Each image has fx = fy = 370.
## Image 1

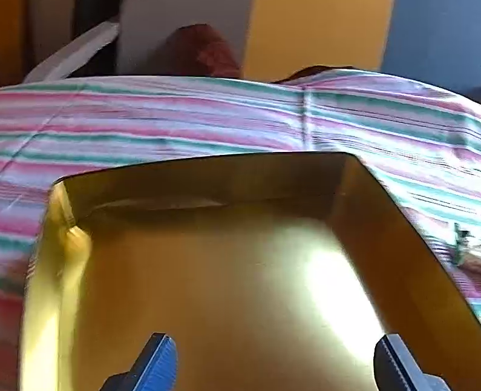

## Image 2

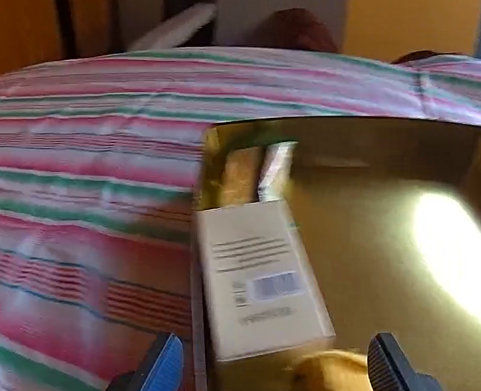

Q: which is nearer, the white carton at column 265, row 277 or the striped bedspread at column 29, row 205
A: The white carton
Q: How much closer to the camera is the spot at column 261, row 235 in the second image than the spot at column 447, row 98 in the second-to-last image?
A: 13.2 inches
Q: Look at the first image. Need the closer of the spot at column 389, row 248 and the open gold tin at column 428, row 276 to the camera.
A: The open gold tin at column 428, row 276
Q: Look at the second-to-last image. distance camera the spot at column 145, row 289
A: ~10.4 inches
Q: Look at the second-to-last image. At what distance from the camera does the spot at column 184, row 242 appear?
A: ~12.0 inches
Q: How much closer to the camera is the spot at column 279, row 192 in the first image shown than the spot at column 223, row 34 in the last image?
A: 26.7 inches
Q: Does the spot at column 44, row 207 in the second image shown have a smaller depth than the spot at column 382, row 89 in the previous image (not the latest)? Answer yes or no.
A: Yes
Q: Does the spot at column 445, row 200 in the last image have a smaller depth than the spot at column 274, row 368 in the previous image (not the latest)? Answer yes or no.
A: No
